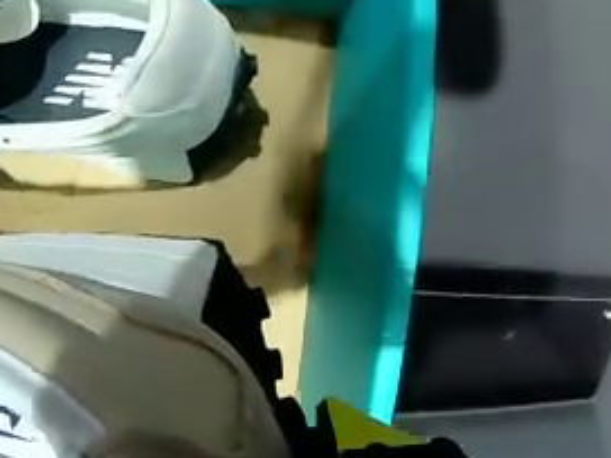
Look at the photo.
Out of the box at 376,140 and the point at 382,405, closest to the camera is the point at 382,405.
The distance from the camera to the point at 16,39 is 7 inches.
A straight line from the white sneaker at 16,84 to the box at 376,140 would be 7 inches long.
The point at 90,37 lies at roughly 8 inches from the camera.
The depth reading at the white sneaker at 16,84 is 8 inches.
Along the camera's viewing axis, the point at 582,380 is 13 inches out.
